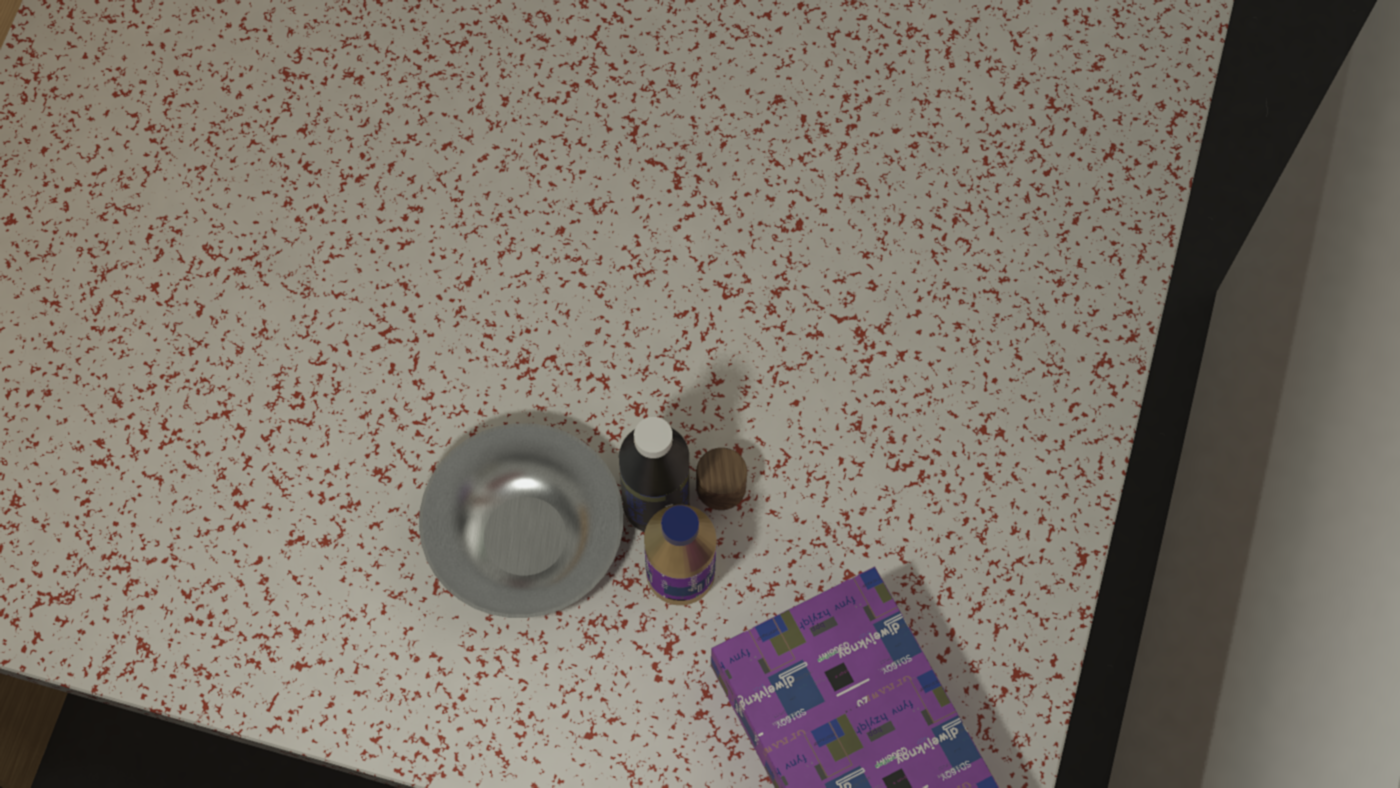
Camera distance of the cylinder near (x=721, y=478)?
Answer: around 1.90 metres
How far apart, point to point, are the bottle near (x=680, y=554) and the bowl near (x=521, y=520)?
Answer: around 0.19 metres
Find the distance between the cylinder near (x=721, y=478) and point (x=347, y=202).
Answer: around 0.44 metres
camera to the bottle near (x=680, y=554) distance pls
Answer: around 1.80 metres
